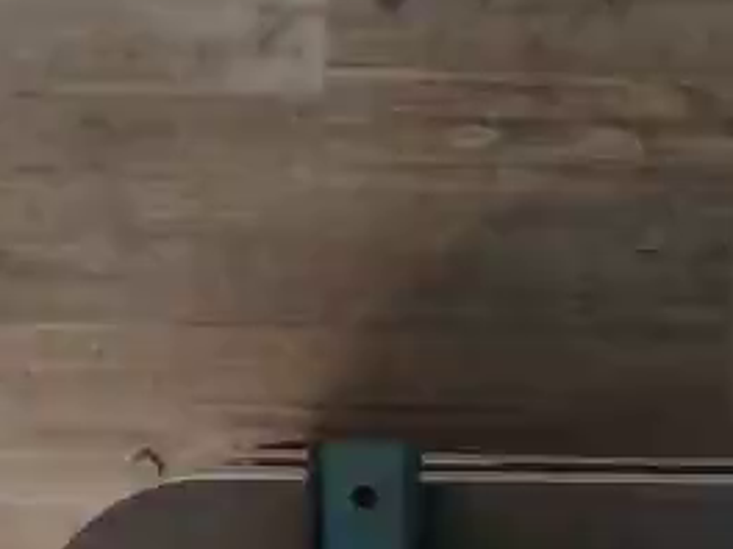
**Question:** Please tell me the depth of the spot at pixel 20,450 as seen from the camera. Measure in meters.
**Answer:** 1.050 meters

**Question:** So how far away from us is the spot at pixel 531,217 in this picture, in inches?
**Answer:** 39.3 inches

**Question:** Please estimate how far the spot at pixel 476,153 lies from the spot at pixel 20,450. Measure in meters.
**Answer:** 0.330 meters

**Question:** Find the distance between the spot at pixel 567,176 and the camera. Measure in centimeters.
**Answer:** 99.3 centimeters

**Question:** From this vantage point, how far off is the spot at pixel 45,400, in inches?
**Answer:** 41.2 inches

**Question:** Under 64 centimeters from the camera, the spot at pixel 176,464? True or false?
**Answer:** False

